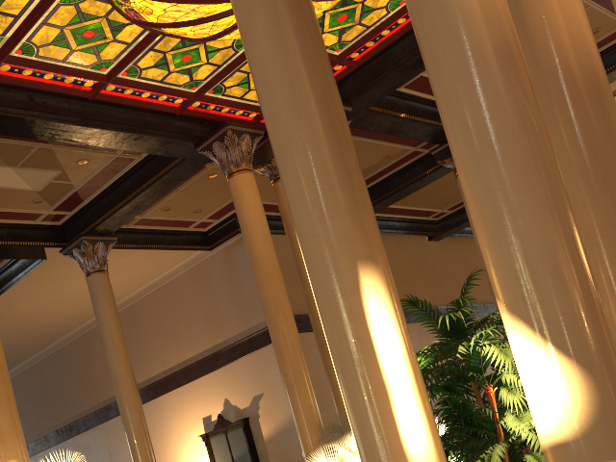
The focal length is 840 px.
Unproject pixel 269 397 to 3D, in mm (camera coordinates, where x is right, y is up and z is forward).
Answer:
(-670, -3069, 15274)

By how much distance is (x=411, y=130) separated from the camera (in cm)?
1279

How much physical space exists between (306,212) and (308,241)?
0.40 feet

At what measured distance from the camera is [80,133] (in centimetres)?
993

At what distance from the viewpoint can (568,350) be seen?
2.84 meters

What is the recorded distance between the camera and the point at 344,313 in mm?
3476

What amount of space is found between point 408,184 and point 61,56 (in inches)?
301

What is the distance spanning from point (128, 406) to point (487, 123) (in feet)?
33.5

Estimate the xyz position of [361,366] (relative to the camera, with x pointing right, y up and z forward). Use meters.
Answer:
(0.23, -0.55, 3.41)

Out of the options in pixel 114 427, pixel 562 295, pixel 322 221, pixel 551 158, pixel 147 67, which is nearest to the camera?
pixel 562 295

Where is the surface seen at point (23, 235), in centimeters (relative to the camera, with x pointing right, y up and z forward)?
(-422, -8, 1265)

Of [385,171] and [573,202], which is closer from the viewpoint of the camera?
[573,202]

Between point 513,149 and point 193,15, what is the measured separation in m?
5.65

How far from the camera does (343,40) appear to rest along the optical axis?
10365 mm

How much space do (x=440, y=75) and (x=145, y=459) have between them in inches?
397

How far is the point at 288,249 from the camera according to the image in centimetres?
1572

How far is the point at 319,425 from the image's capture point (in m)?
9.95

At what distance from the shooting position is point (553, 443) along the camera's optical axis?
284 cm

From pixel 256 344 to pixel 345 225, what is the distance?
12.2 metres

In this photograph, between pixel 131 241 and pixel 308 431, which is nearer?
pixel 308 431

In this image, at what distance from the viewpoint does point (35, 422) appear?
812 inches

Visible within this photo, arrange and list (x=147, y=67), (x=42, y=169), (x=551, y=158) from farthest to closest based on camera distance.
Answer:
(x=42, y=169), (x=147, y=67), (x=551, y=158)

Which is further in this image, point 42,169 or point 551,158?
point 42,169
